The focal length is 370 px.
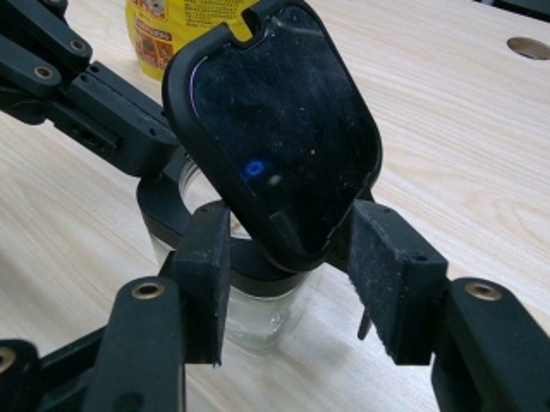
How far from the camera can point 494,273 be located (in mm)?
230

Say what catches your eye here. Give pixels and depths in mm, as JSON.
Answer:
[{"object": "raised lid", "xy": [279, 129], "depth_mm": 125}]

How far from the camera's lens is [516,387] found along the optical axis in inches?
1.93

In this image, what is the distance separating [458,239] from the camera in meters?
0.244

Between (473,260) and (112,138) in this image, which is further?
(473,260)

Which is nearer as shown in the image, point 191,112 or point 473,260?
point 191,112

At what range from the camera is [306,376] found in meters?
0.183

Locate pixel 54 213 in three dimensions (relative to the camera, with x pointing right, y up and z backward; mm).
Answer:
(-139, -5, -228)

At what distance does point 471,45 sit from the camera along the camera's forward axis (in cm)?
41.2

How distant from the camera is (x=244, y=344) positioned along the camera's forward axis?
0.617 ft

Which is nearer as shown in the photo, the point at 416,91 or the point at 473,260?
the point at 473,260

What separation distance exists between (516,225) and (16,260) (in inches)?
12.36

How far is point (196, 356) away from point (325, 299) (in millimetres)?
145

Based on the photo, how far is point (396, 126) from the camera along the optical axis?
1.024ft

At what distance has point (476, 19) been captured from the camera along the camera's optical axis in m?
0.453

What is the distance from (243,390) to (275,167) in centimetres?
11.5

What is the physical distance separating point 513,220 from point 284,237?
0.683 feet

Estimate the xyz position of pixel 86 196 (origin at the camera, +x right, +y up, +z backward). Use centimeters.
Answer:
(-12.3, 0.6, -23.9)
